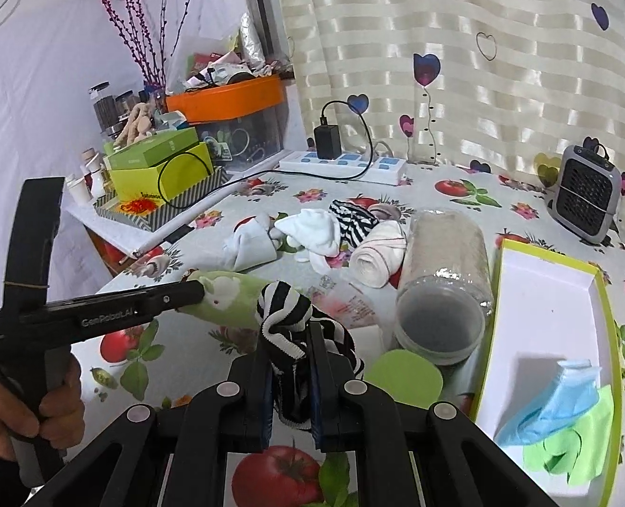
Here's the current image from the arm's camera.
### Check whether the surface at (435, 53) lies at a greater depth than the surface at (213, 355). (Y/N)
Y.

### Can you tell if the surface at (421, 330) is closer to the camera than the surface at (180, 74)? (Y/N)
Y.

### If you measured straight from the surface at (435, 53) to the surface at (222, 295) with a ruler, what would you get? Give it in cm.
52.8cm.

### Determine whether the surface at (263, 429) is located at a distance greater than 3.2cm from the camera. (Y/N)
Y.

### Guess how far the surface at (105, 400) is from the lens. Give it in cm.
21.2cm.

### Say how far the surface at (105, 400) is from the surface at (180, 74). Give it in cm.
71.0cm.

